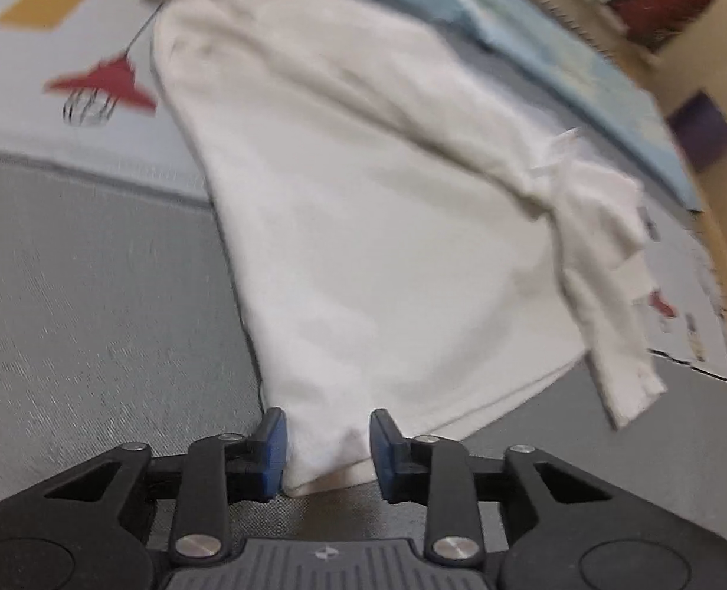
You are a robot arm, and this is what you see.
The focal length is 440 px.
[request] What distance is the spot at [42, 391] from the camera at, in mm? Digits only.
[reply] 145
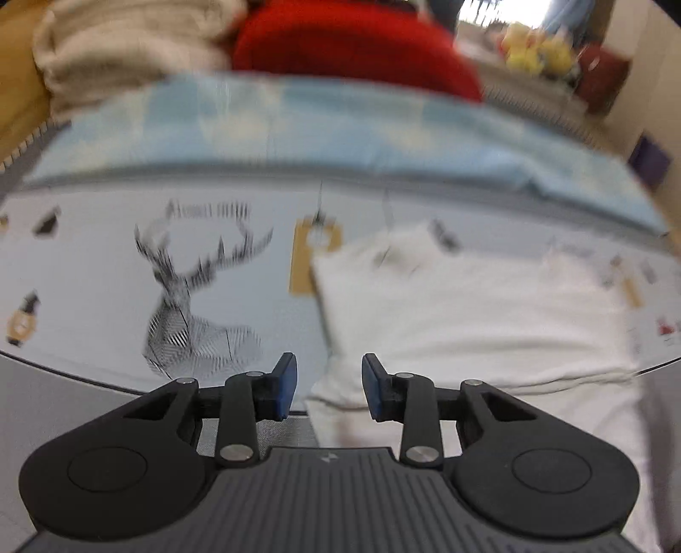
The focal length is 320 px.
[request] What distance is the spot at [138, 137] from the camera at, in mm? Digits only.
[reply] 471
